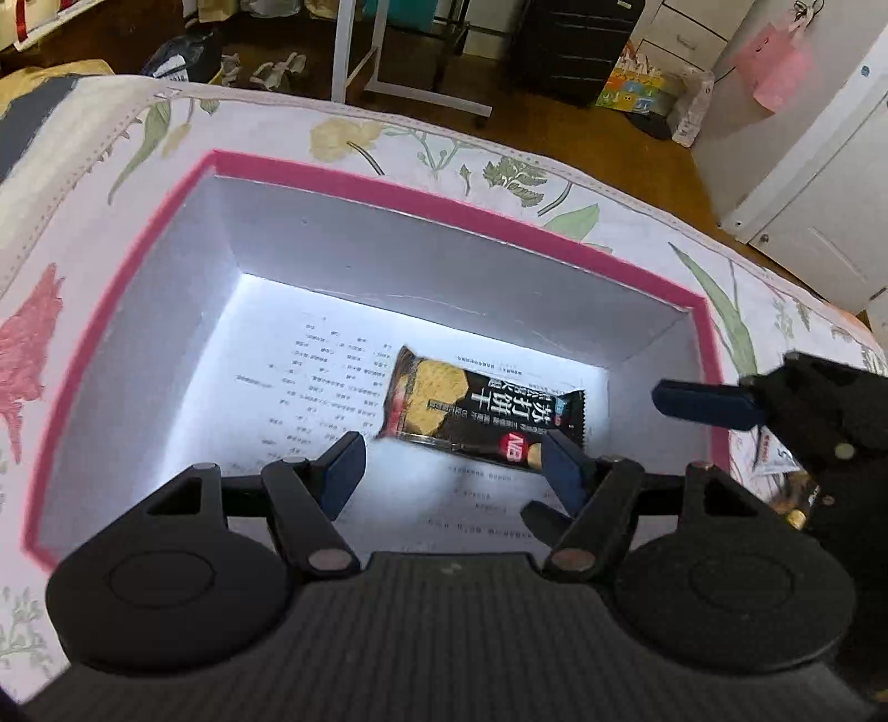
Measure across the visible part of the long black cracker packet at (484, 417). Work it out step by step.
Real size ~ 5.0 cm
Opposite edges: (475, 458), (493, 378)
Size in pixels = sqrt((493 - 475)**2 + (458 - 378)**2) = 82 px
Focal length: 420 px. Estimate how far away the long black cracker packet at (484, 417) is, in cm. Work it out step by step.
Distance from the camera = focal length * real size / size in pixels = 420 * 5.0 / 82 = 25.6 cm
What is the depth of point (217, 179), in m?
0.180
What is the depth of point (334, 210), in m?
0.197
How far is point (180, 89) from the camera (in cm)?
36.4
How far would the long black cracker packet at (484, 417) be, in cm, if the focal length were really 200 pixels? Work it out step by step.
Distance from the camera = focal length * real size / size in pixels = 200 * 5.0 / 82 = 12.2 cm
